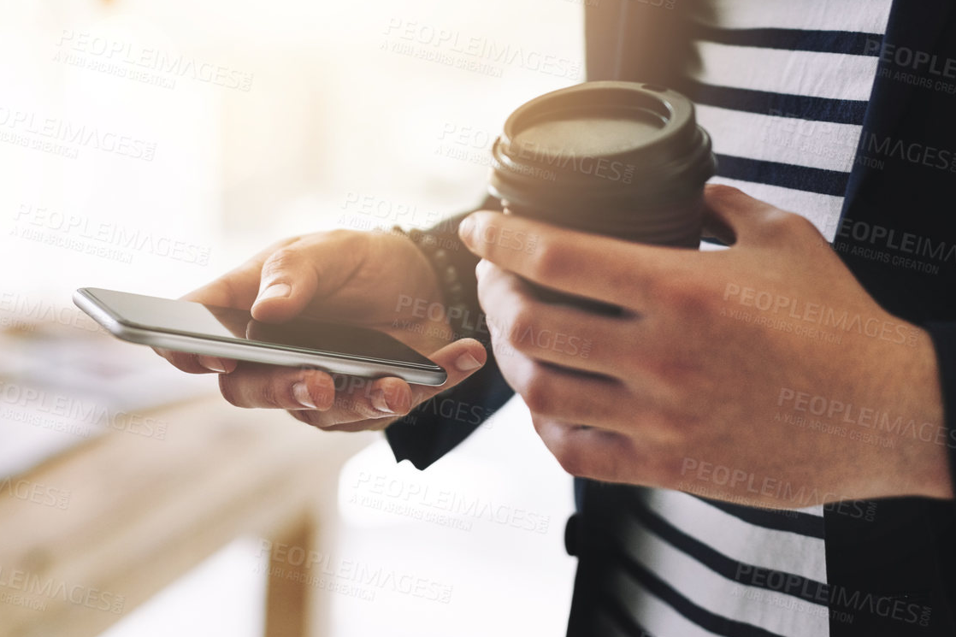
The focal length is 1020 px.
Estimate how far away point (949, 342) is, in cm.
31.7
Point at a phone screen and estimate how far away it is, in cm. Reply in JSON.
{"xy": [256, 329], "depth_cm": 41.0}
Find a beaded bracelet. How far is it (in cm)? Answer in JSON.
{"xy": [450, 280], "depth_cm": 48.6}
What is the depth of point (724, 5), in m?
0.452
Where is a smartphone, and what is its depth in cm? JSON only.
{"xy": [253, 335], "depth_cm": 40.0}
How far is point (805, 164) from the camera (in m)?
0.403
